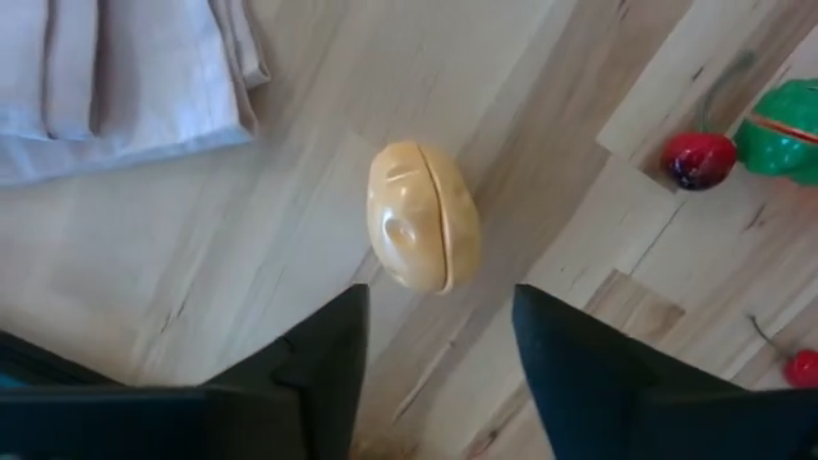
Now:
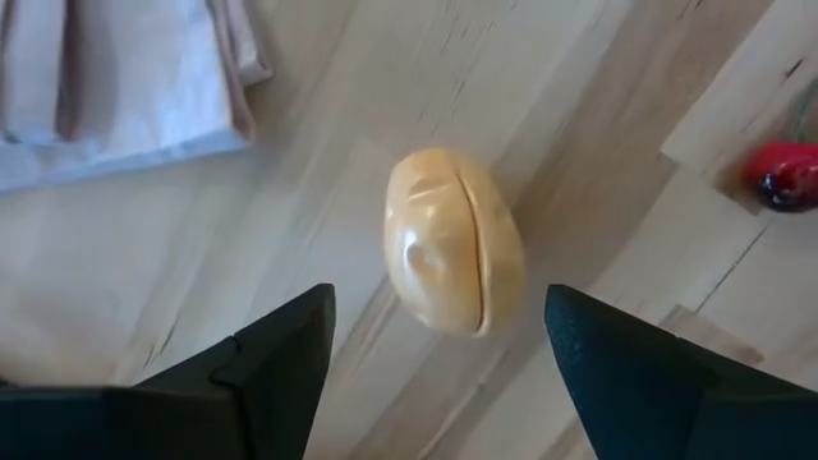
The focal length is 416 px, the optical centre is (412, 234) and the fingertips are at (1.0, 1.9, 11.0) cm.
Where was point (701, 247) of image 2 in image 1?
[631, 220]
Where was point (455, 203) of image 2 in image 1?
[423, 184]
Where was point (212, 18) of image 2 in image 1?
[221, 32]
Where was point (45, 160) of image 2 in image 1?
[77, 153]
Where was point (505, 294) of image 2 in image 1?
[466, 259]
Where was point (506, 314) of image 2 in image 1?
[468, 276]
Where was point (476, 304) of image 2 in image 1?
[441, 267]
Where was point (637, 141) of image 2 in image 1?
[576, 133]
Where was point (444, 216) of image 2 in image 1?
[415, 195]
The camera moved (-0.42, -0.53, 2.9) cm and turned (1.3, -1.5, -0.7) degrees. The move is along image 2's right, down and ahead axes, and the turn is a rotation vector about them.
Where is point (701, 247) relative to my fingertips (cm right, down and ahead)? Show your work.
Same point in image 1: (631, 220)
Lens distortion: small
Without the rotation = (631, 220) rotated by (-1.3, 1.5, 0.7) degrees = (645, 232)
Parallax in x = 645 − 701 = -56 px
Pixels from centre = 645 − 412 = 233 px
Depth = (focal length × move right − pixels from centre × move ahead) ÷ parallax = (416 × (-0.42) − 233 × 2.9) ÷ (-56) = (-174.72 − 675.7) ÷ (-56) = -850.42 ÷ (-56) = 15.2 cm
Right of the camera = (x − centre x) × depth ÷ focal length = (701 − 412) × 15.2 ÷ 416 = 10.6 cm
Down from the camera = (y − centre y) × depth ÷ focal length = (247 − 234) × 15.2 ÷ 416 = 0.5 cm
Offset = (right, down, depth) − fingertips = (10.6, 0.5, 15.2) − (1.0, 1.9, 11.0) = (9.6, -1.4, 4.2) cm
Between the fingers? no
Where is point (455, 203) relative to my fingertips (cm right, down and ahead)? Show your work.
Same point in image 1: (423, 184)
Lens distortion: small
Without the rotation = (423, 184) rotated by (-1.3, 1.5, 0.7) degrees = (434, 194)
Parallax in x = 434 − 455 = -21 px
Pixels from centre = 434 − 412 = 22 px
Depth = (focal length × move right − pixels from centre × move ahead) ÷ parallax = (416 × (-0.42) − 22 × 2.9) ÷ (-21) = (-174.72 − 63.8) ÷ (-21) = -238.52 ÷ (-21) = 11.4 cm
Right of the camera = (x − centre x) × depth ÷ focal length = (455 − 412) × 11.4 ÷ 416 = 1.2 cm
Down from the camera = (y − centre y) × depth ÷ focal length = (203 − 234) × 11.4 ÷ 416 = -0.8 cm
Offset = (right, down, depth) − fingertips = (1.2, -0.8, 11.4) − (1.0, 1.9, 11.0) = (0.2, -2.7, 0.4) cm
Between the fingers? no
